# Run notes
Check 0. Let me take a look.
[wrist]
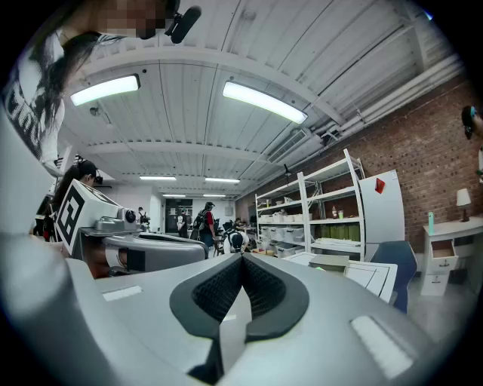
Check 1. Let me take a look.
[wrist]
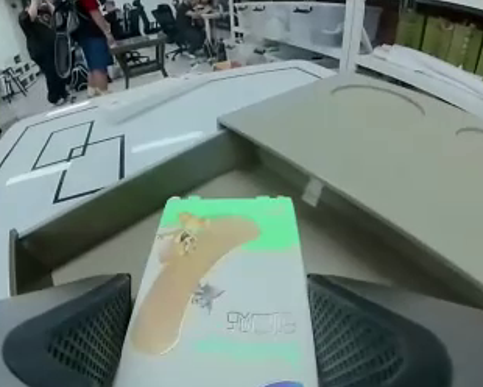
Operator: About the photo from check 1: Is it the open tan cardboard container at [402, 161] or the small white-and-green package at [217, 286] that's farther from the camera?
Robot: open tan cardboard container
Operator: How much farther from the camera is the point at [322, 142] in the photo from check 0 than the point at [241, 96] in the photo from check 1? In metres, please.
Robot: 1.68
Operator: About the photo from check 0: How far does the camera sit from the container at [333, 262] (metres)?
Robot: 0.54
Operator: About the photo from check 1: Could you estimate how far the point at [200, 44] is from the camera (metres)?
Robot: 3.61
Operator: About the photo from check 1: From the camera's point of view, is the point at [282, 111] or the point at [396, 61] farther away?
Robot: point at [396, 61]
